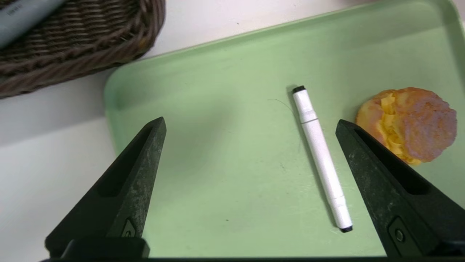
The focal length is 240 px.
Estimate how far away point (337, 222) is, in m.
0.24
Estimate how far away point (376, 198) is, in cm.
8.9
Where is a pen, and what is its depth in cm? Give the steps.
Position in the image: (321, 156)
Endpoints: (298, 87), (347, 231)
Size in pixels = √((347 − 298)² + (231 − 87)²) = 152 px
Physical size ≈ 15.3 cm
Depth = focal length × physical size ÷ size in pixels = 240 × 15.3 ÷ 152 = 24.2 cm
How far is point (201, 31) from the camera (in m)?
0.26
